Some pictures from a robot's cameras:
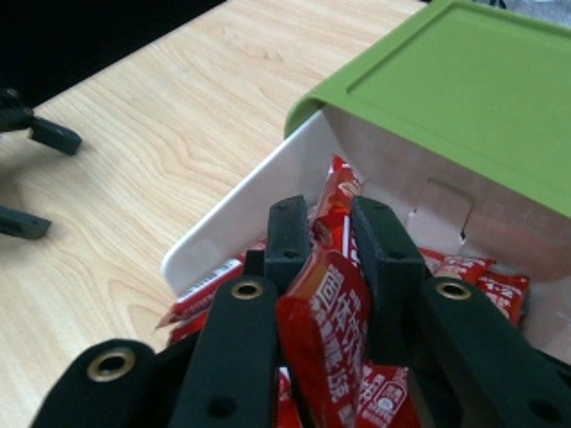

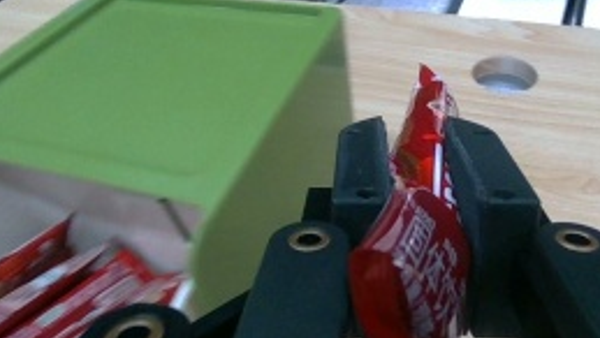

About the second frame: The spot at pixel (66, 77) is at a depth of 21.9 cm.
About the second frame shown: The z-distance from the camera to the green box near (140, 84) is 20.8 cm.
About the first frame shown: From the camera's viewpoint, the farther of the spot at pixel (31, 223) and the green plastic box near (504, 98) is the spot at pixel (31, 223).
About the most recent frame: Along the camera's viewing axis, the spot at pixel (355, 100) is 37.9 cm out.
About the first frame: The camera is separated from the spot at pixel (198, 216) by 30.5 cm.
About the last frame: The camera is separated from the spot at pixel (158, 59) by 22.0 cm.
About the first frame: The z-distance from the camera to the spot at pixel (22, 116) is 33.4 cm.
